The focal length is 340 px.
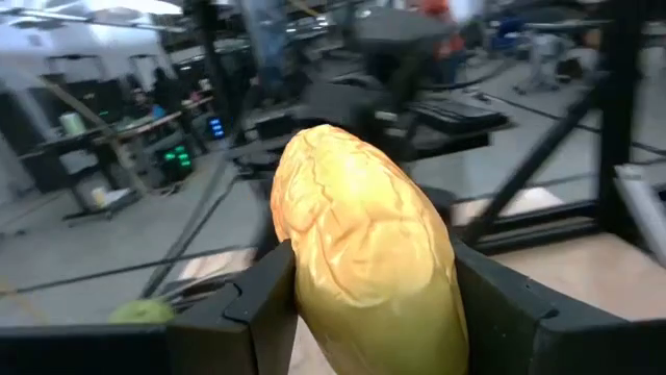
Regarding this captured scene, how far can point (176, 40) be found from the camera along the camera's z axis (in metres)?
4.450

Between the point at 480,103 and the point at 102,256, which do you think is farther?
the point at 102,256

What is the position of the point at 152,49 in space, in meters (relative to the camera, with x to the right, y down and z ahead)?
(-2.424, -1.872, 4.416)

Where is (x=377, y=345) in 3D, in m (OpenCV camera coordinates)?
(0.009, 0.035, 0.076)

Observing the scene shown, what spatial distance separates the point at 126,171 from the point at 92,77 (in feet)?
4.096

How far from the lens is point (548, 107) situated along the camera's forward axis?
11.918 feet

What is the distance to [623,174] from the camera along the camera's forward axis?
1.501 feet

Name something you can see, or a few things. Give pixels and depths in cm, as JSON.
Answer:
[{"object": "mango", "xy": [363, 250], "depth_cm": 8.2}]

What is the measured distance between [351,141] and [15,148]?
492.1cm

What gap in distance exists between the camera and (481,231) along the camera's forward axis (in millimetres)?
505

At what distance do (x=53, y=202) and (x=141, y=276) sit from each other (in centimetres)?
297.4

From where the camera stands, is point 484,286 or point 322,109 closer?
point 484,286

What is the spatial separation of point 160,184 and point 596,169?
463.7 centimetres

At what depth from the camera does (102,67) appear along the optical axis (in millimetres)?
4207

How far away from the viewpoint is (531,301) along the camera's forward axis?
6.4 cm

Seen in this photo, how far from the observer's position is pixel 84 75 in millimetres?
4083

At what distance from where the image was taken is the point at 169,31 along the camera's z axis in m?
4.405

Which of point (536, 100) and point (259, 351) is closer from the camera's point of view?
point (259, 351)
